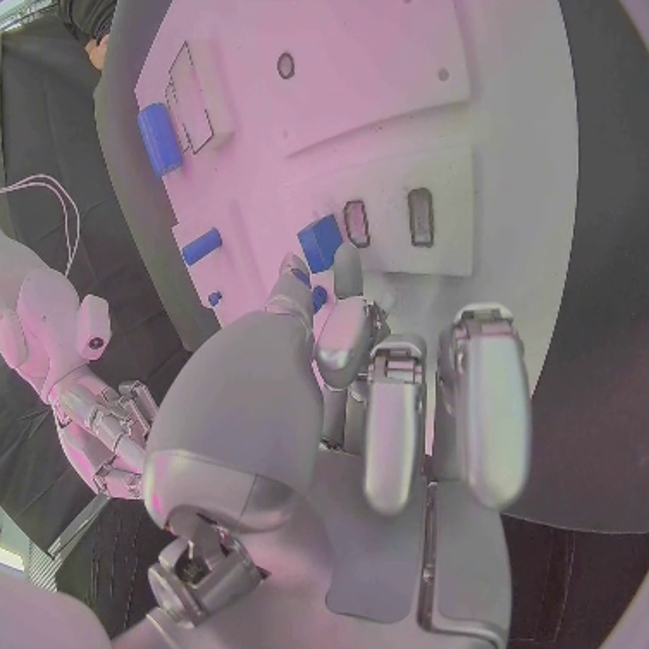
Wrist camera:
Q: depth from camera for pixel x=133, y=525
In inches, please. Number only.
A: 24.5
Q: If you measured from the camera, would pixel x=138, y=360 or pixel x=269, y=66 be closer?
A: pixel x=269, y=66
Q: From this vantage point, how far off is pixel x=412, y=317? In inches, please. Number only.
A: 5.5
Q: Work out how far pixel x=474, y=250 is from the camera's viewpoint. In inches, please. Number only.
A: 4.0
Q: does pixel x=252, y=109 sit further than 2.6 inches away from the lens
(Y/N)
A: Y
